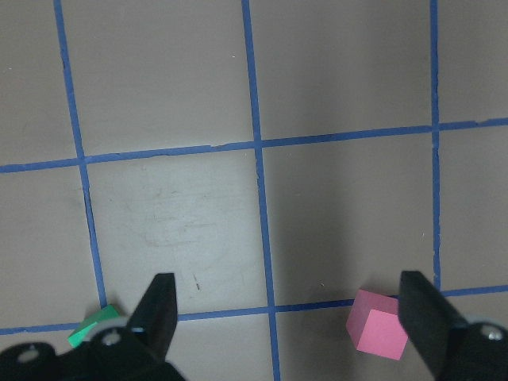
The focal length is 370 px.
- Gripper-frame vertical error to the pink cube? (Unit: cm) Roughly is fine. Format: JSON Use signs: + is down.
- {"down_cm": 21}
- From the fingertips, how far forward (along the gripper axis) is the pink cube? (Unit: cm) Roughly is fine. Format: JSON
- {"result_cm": 29}
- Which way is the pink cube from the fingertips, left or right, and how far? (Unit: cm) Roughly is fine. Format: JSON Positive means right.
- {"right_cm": 13}
